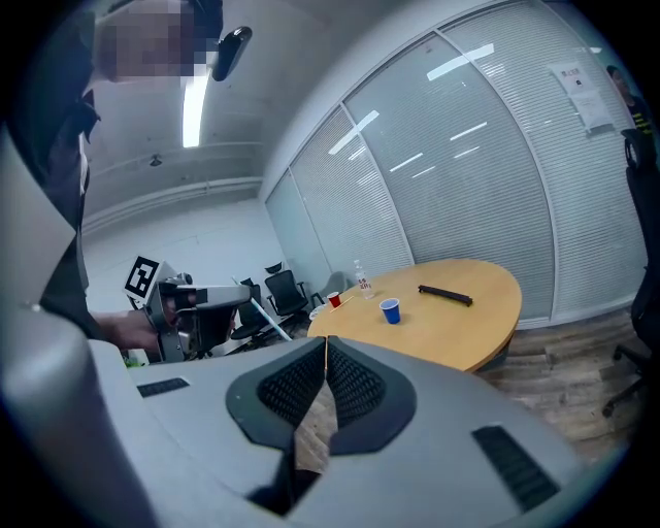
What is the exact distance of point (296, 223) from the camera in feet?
7.43

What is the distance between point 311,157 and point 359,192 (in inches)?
31.23

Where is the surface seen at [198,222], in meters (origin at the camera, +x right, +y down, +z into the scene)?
(-2.290, -0.715, 2.201)

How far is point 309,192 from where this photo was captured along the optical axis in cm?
184.4

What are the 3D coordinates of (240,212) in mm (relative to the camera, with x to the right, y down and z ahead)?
(-1671, -945, 2624)

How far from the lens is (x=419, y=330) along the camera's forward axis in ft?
1.43

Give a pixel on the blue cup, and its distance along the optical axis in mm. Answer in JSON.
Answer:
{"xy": [390, 310], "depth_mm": 518}

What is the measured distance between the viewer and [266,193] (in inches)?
101.93

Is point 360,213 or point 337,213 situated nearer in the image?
point 360,213

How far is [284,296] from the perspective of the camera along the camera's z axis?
265.9 centimetres

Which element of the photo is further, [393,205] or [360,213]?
[360,213]

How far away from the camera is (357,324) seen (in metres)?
0.64

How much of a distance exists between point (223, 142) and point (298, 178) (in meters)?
1.35

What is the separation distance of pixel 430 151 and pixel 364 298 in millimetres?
1114

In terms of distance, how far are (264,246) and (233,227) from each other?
0.68 metres

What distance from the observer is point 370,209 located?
1.37m

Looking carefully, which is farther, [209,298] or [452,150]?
[452,150]

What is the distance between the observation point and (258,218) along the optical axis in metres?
2.79

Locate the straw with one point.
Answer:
(271,322)
